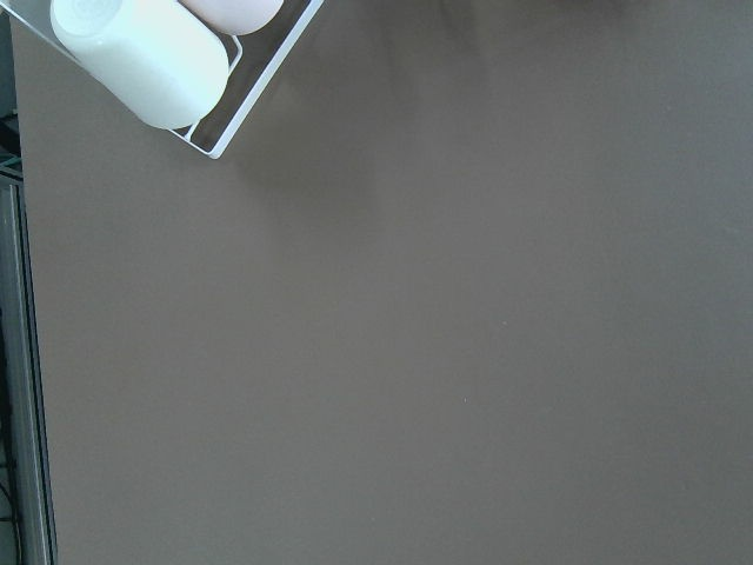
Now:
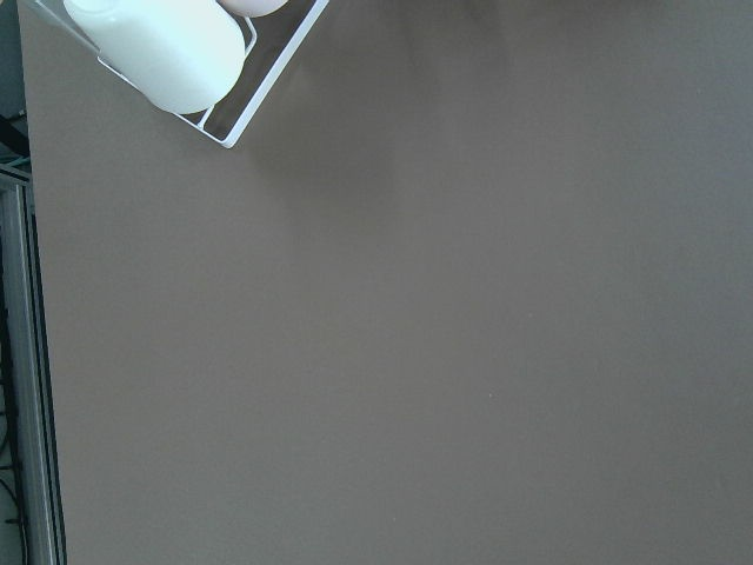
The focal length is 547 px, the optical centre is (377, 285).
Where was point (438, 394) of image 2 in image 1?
[416, 398]
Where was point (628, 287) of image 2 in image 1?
[599, 296]
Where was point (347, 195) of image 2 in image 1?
[330, 206]
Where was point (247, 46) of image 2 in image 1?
[231, 63]
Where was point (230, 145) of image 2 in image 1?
[216, 156]
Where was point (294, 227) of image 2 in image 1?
[278, 237]
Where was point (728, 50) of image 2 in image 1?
[696, 67]
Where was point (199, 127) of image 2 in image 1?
[186, 139]
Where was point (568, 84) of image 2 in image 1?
[543, 99]
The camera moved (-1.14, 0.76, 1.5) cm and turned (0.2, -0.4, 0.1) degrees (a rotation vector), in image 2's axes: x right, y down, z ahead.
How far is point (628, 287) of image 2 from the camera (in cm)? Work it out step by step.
In image 1: (599, 296)
Lens distortion: small
With the camera's turn undone = (599, 296) rotated by (-0.2, 0.4, -0.1) degrees = (603, 298)
Shift in x = 603 - 628 = -25 px
Pixels from centre = 603 - 377 = 226 px
Depth = (focal length × move right - pixels from centre × move ahead) / shift = (547 × (-1.14) - 226 × 1.5) / (-25) = (-623.58 - 339) / (-25) = -962.58 / (-25) = 38.5 cm
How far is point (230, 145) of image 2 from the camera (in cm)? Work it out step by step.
In image 1: (216, 156)
Lens distortion: small
With the camera's turn undone = (216, 156) rotated by (-0.2, 0.4, -0.1) degrees = (220, 159)
Shift in y = 159 - 145 = 14 px
Pixels from centre = 159 - 285 = -126 px
Depth = (focal length × move down - pixels from centre × move ahead) / shift = (547 × 0.76 - (-126) × 1.5) / 14 = (415.72 - (-189)) / 14 = 604.72 / 14 = 43.2 cm
